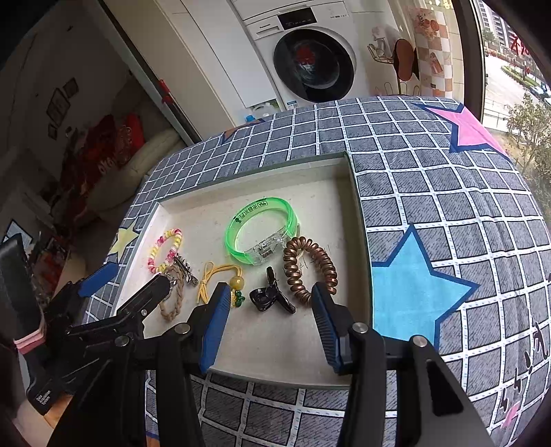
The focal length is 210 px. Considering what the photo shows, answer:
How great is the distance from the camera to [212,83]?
91.5 cm

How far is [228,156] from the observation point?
363 millimetres

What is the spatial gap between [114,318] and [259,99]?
1.500m

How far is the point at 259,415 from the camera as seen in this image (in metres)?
0.122

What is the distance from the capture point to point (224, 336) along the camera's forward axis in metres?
0.173

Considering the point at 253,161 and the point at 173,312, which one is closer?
the point at 173,312

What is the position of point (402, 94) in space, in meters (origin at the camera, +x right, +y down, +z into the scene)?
(0.813, -0.862, 0.891)

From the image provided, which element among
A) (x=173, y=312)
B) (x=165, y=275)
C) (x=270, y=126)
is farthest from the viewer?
(x=270, y=126)

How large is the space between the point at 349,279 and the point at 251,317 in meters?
0.089

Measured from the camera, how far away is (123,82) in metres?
1.349

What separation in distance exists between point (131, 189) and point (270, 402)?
4.161 feet

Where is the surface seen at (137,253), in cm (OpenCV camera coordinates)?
(-19.3, 2.7, 26.5)

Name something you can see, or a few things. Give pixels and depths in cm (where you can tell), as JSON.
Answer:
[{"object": "green bangle", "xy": [261, 228]}, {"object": "pink-yellow bead bracelet", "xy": [165, 251]}, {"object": "shallow beige tray", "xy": [261, 347], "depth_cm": 15.6}, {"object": "brown spiral tie", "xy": [310, 270]}]

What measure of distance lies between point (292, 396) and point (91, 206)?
2.037 meters

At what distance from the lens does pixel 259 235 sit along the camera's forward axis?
223mm

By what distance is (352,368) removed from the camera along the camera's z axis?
0.206ft

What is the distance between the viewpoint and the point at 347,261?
0.554 ft
